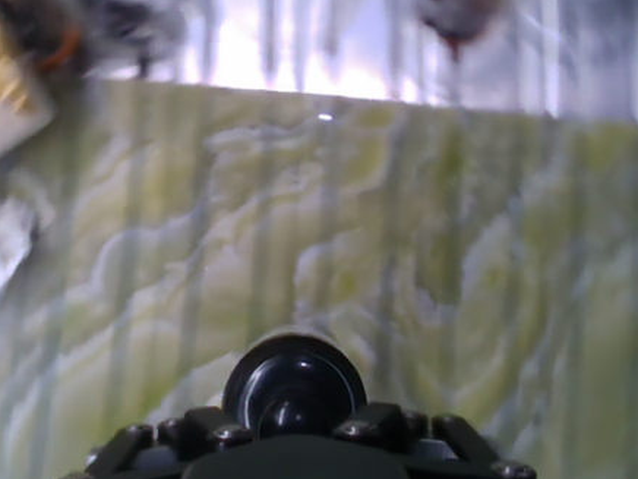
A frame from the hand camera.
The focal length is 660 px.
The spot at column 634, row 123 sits 43 centimetres from the camera.
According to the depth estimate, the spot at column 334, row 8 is 43 centimetres from the camera.
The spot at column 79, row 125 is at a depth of 40 centimetres.
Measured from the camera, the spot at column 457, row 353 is 41 centimetres away.
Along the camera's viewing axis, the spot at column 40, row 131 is 40 centimetres out.
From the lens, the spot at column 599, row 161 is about 43 centimetres away.
